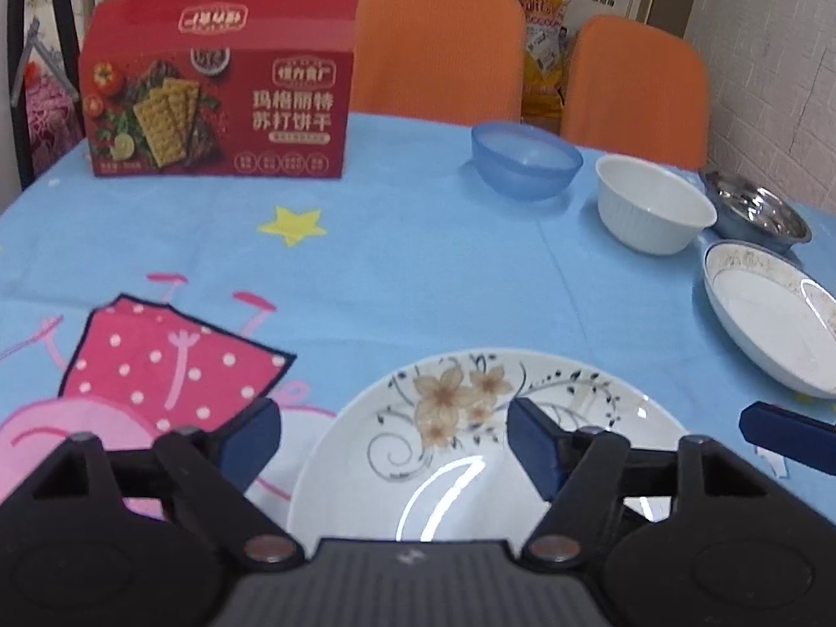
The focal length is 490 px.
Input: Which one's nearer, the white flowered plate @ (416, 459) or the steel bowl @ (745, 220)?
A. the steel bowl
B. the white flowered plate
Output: B. the white flowered plate
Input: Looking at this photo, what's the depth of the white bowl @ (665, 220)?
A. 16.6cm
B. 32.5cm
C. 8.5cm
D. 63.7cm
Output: B. 32.5cm
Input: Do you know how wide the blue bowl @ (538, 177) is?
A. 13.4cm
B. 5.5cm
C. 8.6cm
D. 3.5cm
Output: C. 8.6cm
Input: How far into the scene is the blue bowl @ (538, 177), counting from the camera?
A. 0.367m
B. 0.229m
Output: A. 0.367m
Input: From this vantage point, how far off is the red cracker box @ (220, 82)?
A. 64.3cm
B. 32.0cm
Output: B. 32.0cm
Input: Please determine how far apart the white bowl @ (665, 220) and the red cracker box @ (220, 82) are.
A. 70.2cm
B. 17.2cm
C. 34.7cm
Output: C. 34.7cm
